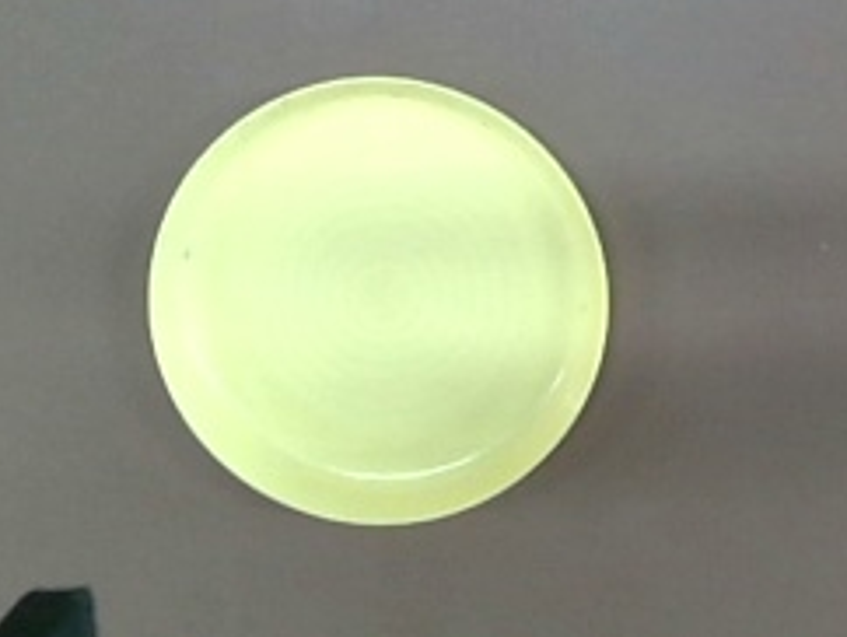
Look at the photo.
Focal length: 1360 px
Query: Estimate the yellow plate's real width, not how big it looks in the image. Report lengths in mm.
Result: 187
